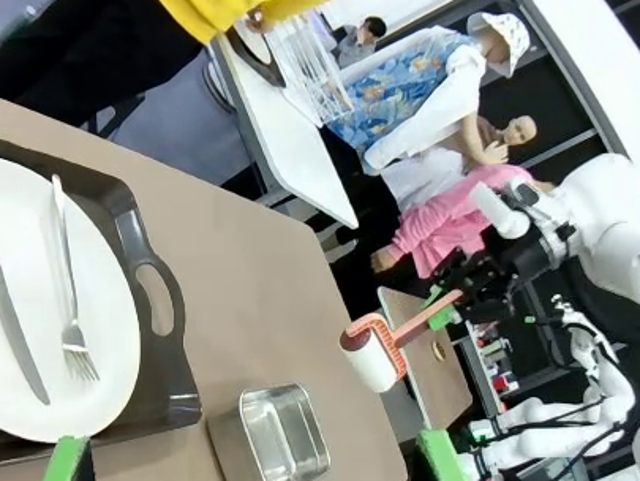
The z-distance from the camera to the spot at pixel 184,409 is 0.553 metres.
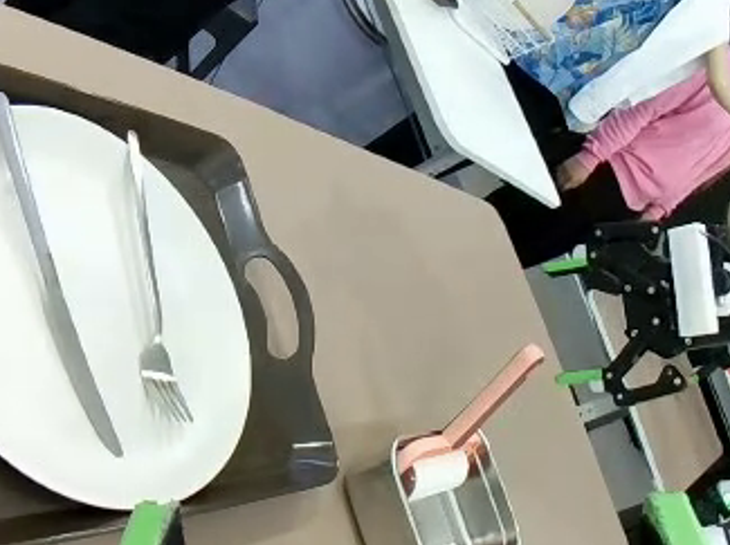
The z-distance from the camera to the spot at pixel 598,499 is 1.113 metres.
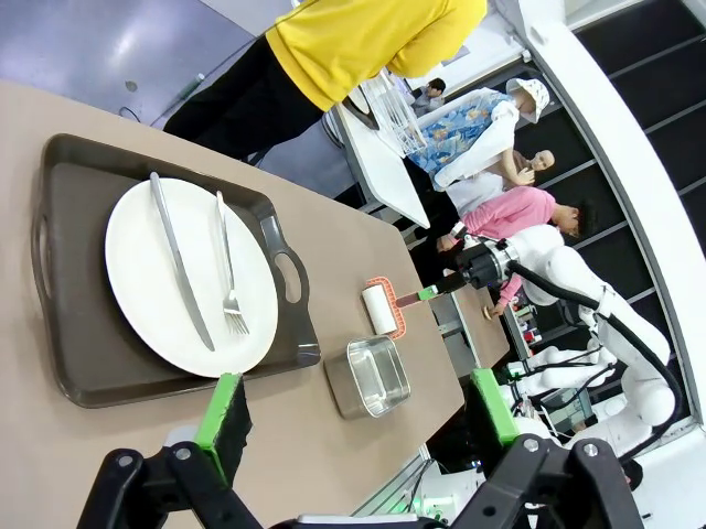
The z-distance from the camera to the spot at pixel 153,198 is 0.440 metres.
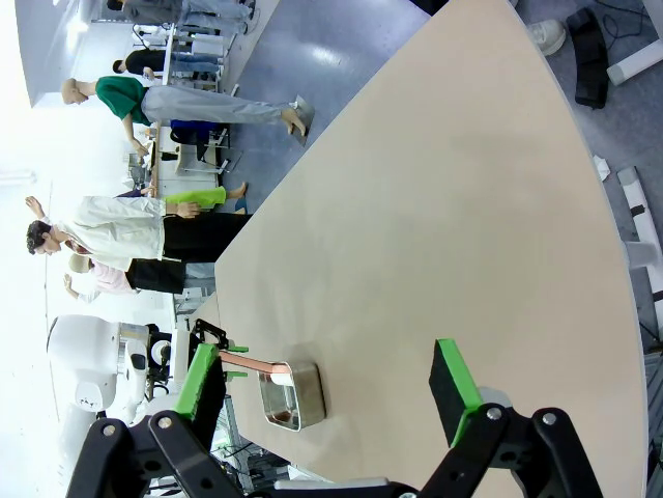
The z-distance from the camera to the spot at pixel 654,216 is 0.772 metres.
